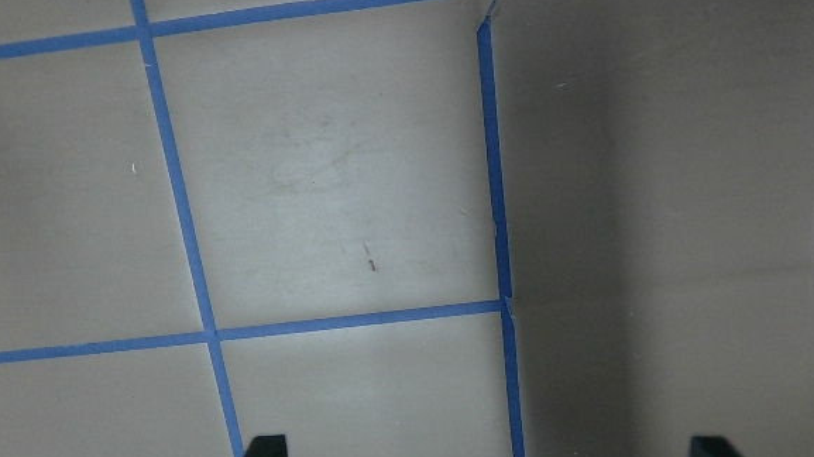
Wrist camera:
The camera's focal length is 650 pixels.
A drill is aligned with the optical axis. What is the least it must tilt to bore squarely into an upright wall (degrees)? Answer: 75
